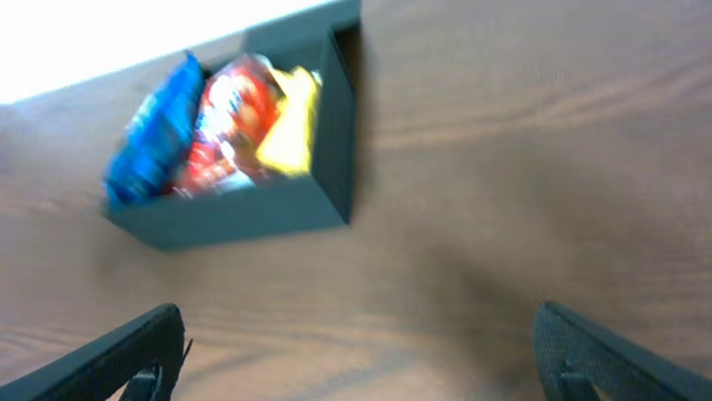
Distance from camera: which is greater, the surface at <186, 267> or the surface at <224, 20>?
The farther one is the surface at <224, 20>.
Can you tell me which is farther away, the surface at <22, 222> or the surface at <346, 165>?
My answer is the surface at <22, 222>.
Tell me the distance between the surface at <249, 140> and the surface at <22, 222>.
Straight line: 42.0 centimetres.
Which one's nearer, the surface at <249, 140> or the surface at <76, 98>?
Going with the surface at <249, 140>.
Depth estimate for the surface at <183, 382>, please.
Close to 27.8 centimetres.
